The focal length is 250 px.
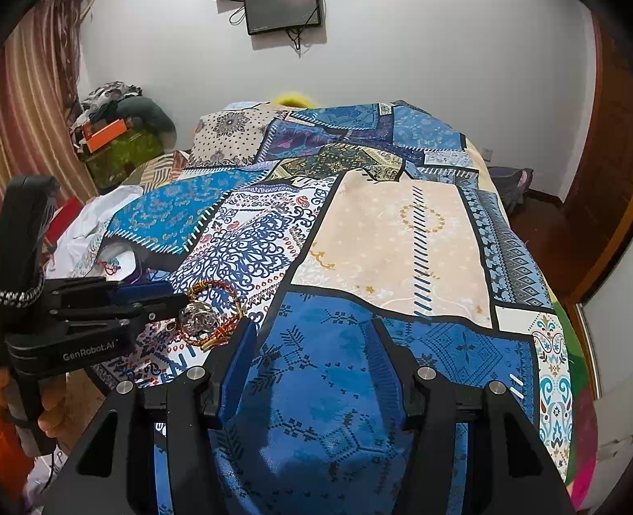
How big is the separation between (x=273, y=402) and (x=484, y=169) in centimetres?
66.5

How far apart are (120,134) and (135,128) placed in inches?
5.42

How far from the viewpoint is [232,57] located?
3.500 ft

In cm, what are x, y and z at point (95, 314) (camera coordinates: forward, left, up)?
(9.8, 12.5, -3.2)

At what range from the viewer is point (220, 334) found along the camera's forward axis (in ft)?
0.513

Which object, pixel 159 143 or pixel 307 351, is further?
pixel 159 143

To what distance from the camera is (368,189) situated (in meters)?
0.303

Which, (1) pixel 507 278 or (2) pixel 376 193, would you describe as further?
(2) pixel 376 193

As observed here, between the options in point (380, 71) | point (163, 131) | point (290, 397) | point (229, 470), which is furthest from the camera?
point (163, 131)

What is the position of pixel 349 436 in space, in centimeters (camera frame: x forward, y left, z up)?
(9.6, -1.7, -8.4)

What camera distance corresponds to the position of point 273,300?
17.4 centimetres

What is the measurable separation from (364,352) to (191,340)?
0.381ft

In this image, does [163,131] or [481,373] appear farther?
[163,131]

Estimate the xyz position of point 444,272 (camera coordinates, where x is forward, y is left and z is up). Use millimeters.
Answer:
(200, -112, -12)

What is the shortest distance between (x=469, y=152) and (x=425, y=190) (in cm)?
36.6

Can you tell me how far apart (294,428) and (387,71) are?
1507 millimetres

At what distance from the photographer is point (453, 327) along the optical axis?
0.151 meters

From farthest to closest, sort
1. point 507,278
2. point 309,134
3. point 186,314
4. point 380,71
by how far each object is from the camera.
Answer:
point 380,71 → point 309,134 → point 507,278 → point 186,314

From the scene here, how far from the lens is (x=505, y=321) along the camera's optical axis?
155 millimetres

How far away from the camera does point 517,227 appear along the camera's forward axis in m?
1.158

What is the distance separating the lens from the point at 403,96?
114.5 cm

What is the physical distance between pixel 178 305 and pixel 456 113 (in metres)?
1.607

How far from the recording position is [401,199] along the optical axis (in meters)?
0.294
